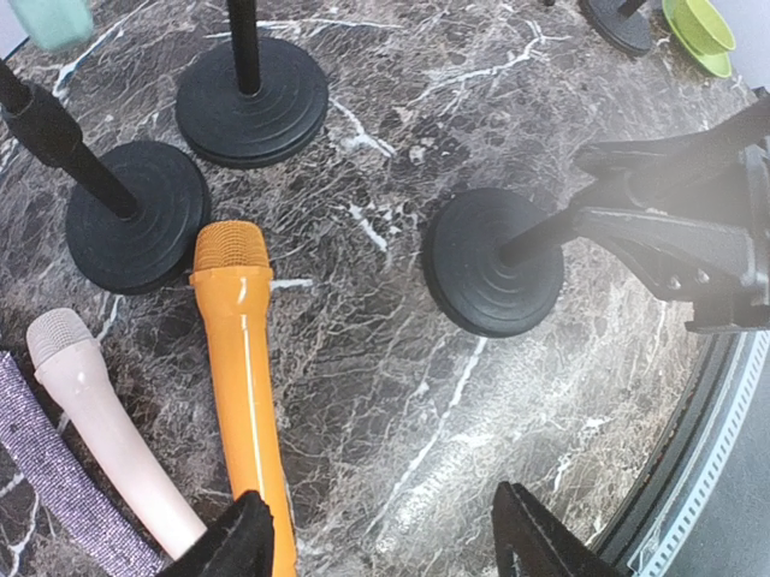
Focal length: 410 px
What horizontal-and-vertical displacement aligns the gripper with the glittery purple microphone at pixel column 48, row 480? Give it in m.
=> left 0.206 metres, down 0.095 metres
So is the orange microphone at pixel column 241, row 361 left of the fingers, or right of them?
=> left
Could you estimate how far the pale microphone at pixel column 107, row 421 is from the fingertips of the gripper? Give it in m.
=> roughly 0.197 metres
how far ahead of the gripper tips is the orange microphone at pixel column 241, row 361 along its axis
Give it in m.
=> roughly 0.122 metres
